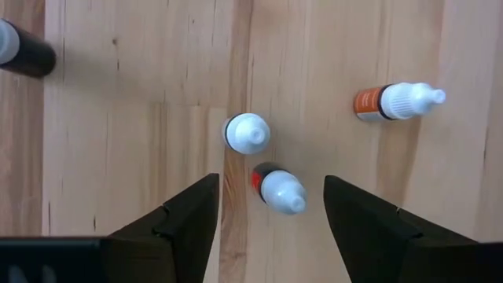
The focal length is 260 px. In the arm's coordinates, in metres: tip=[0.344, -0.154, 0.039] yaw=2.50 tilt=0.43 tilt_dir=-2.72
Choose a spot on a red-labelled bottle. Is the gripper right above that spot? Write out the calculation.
Red-labelled bottle: at (277, 187)
Where the gripper would land: (277, 188)
Offset right in the image: about -0.001 m
Offset up in the image: about 0.001 m
Image right, in the arm's axes = (cos(yaw), sin(yaw)) = (cos(2.50), sin(2.50)) = (-0.801, 0.598)
Image up, in the arm's axes = (-sin(yaw), cos(yaw)) = (-0.598, -0.801)
Move = offset right * image right + offset up * image up = -0.001 * (-0.801, 0.598) + 0.001 * (-0.598, -0.801) = (0.000, -0.001) m
New position = tip + move = (0.344, -0.154) + (0.000, -0.001) = (0.344, -0.155) m
Length of the move = sqrt(0.000^2 + (-0.001)^2) = 0.001 m
Lined up (within 0.02 m)? 0.001 < 0.02, so yes
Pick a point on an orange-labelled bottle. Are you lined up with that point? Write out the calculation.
Orange-labelled bottle: at (397, 101)
Where the gripper would land: (277, 188)
Offset right in the image: about 0.058 m
Offset up in the image: about 0.039 m
Image right, in the arm's axes = (cos(yaw), sin(yaw)) = (cos(2.50), sin(2.50)) = (-0.801, 0.598)
Image up, in the arm's axes = (-sin(yaw), cos(yaw)) = (-0.598, -0.801)
Move = offset right * image right + offset up * image up = 0.058 * (-0.801, 0.598) + 0.039 * (-0.598, -0.801) = (-0.070, 0.003) m
New position = tip + move = (0.344, -0.154) + (-0.070, 0.003) = (0.274, -0.151) m
Length of the move = sqrt((-0.070)^2 + 0.003^2) = 0.070 m
Lined up (within 0.02 m)? 0.070 >= 0.02, so no
